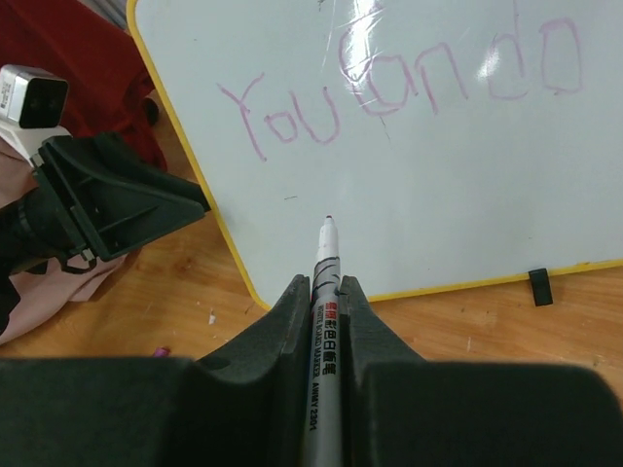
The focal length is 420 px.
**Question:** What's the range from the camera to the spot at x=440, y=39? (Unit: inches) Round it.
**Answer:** 10 inches.

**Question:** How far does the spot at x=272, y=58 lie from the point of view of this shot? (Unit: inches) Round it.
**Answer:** 11 inches.

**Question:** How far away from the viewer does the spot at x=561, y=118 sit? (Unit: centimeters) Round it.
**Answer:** 26 centimeters.

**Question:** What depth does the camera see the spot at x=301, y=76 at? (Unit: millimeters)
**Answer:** 286 millimeters.

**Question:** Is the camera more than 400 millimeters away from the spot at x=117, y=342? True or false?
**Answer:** True.

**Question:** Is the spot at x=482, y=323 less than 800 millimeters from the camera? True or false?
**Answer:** True.

